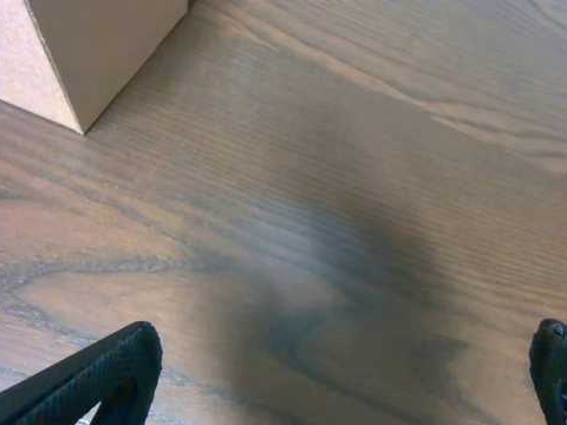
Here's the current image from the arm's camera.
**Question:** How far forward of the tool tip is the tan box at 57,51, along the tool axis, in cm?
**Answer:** ~12.0 cm

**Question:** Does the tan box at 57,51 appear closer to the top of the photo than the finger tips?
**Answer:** yes

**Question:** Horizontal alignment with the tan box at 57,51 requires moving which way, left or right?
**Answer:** left

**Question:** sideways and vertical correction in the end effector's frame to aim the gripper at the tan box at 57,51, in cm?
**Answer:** left by 13.4 cm, up by 6.5 cm

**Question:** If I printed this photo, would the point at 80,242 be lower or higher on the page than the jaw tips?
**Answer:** higher

